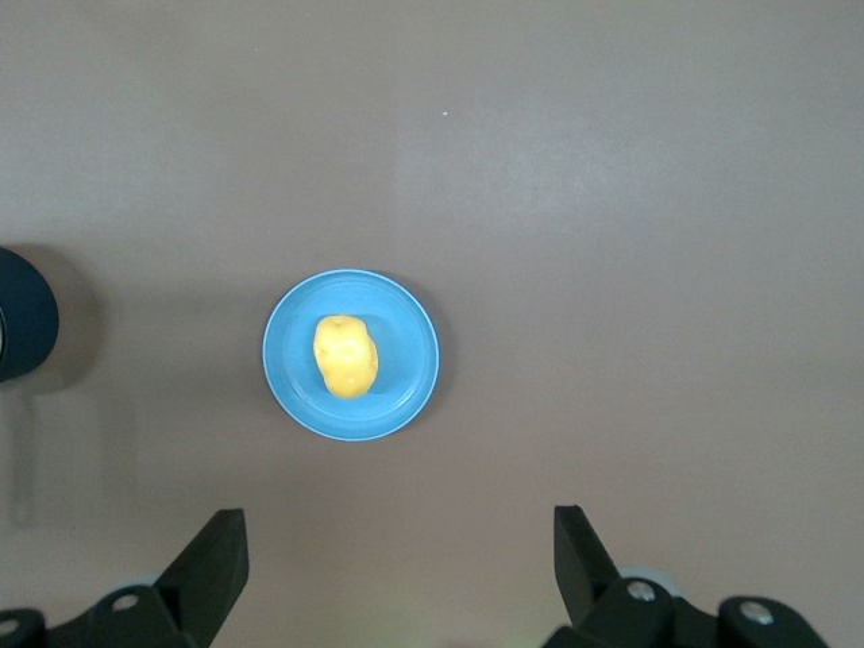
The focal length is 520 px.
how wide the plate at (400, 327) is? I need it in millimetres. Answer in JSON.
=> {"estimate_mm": 198}
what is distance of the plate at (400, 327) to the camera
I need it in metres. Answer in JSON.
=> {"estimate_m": 0.593}
